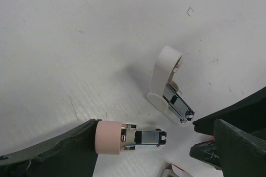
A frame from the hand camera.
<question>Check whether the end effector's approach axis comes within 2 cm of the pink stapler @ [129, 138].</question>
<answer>No</answer>
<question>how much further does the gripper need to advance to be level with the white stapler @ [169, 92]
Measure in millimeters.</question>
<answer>56 mm</answer>
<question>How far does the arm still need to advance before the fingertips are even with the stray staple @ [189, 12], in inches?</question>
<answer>7.3 in</answer>
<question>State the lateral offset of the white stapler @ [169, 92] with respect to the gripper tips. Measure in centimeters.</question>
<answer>1.2 cm to the right</answer>
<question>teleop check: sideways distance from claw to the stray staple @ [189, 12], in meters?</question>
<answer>0.043 m to the right</answer>
